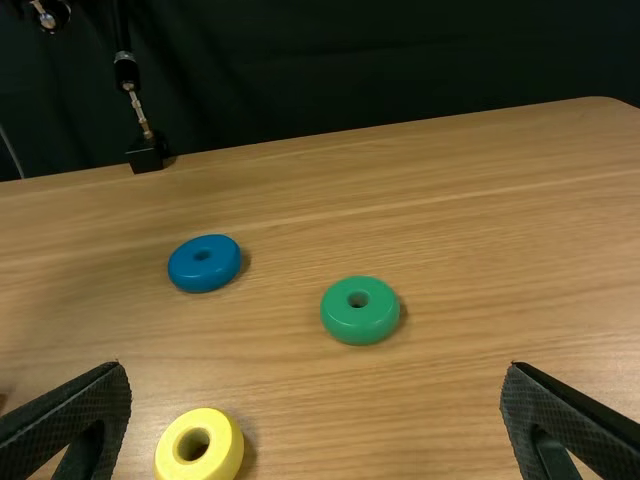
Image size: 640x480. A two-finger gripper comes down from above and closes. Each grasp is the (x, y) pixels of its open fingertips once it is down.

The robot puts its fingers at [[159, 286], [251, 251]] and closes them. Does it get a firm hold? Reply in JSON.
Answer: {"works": true}

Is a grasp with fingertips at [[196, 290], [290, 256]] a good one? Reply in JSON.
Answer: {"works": false, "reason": "finger_hits_object"}

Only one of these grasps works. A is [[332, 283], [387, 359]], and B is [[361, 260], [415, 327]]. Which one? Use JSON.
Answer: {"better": "A", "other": "slips"}

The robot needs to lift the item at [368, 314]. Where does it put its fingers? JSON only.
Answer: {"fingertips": [[307, 319], [413, 312]]}

